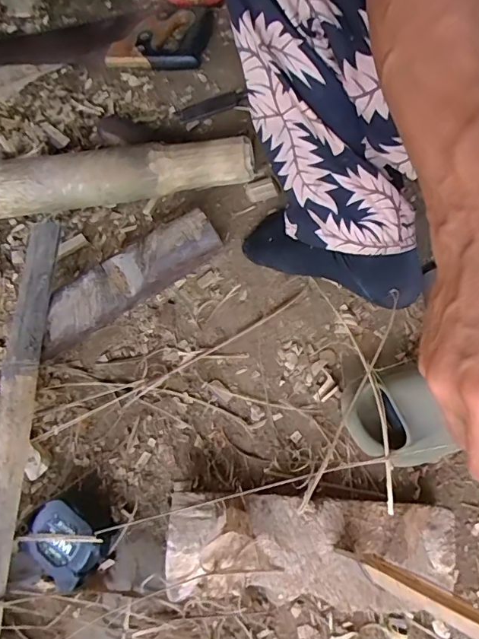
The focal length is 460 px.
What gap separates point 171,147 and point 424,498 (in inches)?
20.67

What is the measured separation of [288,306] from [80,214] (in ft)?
1.054

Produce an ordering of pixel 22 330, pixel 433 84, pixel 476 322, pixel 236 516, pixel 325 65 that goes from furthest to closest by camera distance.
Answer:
pixel 22 330 > pixel 236 516 > pixel 325 65 > pixel 433 84 > pixel 476 322

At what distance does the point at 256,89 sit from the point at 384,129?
0.460 feet

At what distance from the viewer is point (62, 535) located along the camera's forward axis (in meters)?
0.498

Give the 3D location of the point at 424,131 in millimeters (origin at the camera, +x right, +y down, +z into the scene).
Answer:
(103, -103, 250)

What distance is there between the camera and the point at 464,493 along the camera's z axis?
52.3 centimetres

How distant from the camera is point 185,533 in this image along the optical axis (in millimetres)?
474

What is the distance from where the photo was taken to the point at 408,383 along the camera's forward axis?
500 mm

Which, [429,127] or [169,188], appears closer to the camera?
[429,127]

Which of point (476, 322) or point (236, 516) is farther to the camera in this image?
point (236, 516)

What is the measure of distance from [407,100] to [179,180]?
39.3cm

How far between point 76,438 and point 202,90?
0.527 metres

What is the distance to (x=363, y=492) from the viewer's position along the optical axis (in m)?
0.526

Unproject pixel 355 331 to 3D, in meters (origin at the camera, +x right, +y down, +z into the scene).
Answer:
(0.148, 0.015, 0.582)

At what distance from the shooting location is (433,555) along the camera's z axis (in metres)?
0.451

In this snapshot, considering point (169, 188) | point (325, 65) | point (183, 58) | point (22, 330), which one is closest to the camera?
point (325, 65)

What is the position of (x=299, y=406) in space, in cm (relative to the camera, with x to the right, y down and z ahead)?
(7.4, 10.5, 55.8)

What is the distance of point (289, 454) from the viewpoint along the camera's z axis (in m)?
0.543

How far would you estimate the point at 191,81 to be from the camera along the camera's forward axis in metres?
0.710

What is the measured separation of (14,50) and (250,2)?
506 millimetres

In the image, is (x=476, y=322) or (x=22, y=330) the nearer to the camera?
(x=476, y=322)

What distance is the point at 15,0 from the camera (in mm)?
740
